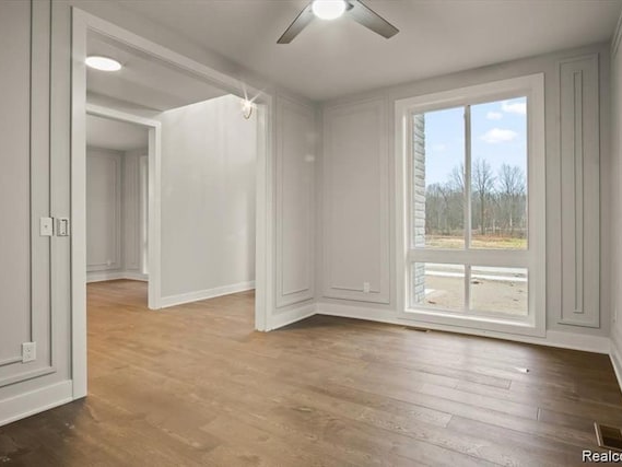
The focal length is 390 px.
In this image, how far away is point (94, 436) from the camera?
2014 mm

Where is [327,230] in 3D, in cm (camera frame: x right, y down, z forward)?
(20, -4, 492)

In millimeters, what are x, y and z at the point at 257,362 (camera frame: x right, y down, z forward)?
(-436, 1047, 3168)

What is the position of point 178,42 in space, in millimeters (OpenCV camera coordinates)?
(-1086, -1568, 3184)

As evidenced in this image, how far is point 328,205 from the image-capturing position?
4909 mm

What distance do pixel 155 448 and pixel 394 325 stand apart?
9.87ft

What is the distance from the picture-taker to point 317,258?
4980mm

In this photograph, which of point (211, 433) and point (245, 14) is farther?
point (245, 14)

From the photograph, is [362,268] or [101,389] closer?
[101,389]

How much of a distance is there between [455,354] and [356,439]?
1.68 meters

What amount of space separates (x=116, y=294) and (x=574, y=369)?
625 centimetres

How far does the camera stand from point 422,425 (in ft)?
7.09

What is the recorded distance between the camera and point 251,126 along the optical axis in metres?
7.05

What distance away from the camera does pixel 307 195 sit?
15.8 feet

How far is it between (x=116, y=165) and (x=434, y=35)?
7.48 metres

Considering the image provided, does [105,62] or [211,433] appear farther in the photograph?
[105,62]

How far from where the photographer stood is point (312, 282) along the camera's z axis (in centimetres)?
495

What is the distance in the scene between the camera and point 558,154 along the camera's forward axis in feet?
11.7

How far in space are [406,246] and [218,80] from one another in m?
2.61

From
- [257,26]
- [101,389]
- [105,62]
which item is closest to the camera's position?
[101,389]

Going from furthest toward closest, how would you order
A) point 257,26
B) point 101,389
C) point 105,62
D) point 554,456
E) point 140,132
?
1. point 140,132
2. point 105,62
3. point 257,26
4. point 101,389
5. point 554,456

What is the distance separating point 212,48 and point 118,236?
6.36 metres

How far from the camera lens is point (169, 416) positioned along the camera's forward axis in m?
2.24
